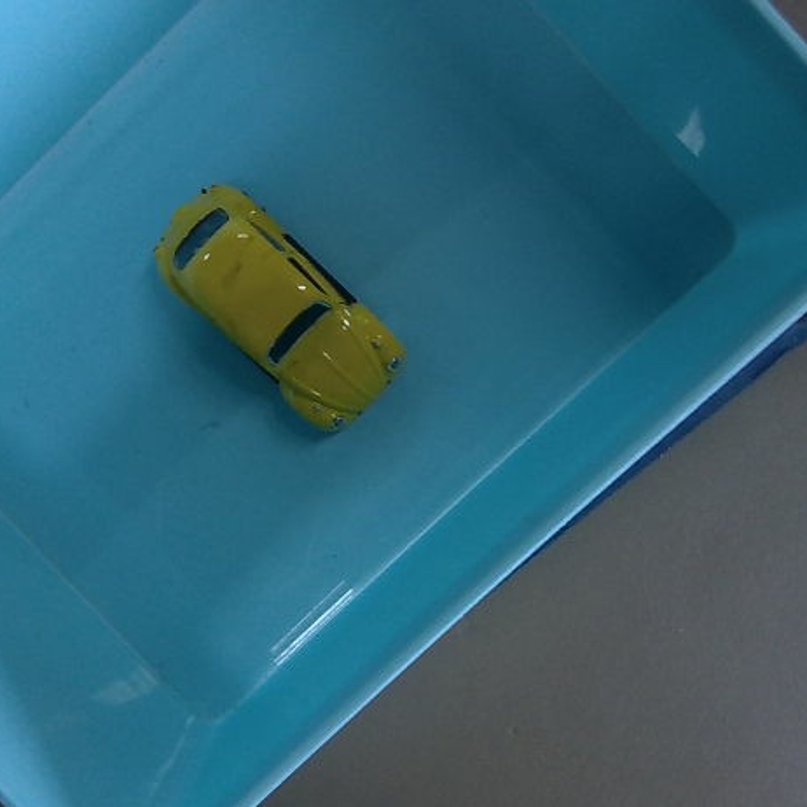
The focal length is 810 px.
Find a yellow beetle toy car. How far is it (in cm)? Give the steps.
Position in the image: (226, 257)
Edges: (178, 209), (373, 399)
Apparent span = √((373 − 178)² + (399 − 209)²) = 272 px
Real span ≈ 10.5 cm
Distance from the camera = focal length × real span ÷ apparent span = 810 × 10.5 ÷ 272 = 31.3 cm
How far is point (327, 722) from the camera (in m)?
0.244
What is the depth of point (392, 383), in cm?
33.5
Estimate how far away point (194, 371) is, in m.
0.337
